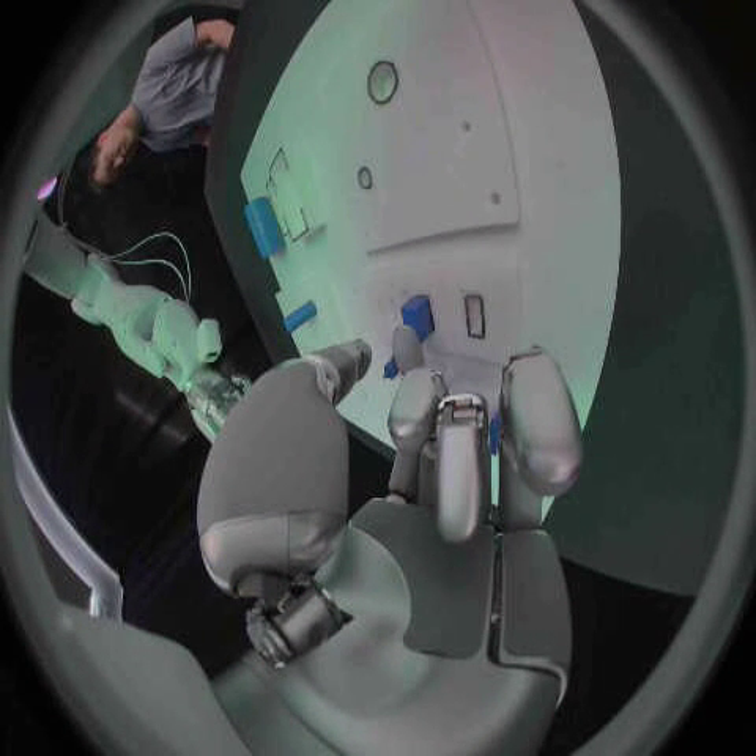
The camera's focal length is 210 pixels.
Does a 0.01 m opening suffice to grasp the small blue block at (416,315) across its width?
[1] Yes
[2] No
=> [2] No
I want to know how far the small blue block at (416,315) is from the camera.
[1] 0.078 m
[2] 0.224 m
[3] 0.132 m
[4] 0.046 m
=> [3] 0.132 m
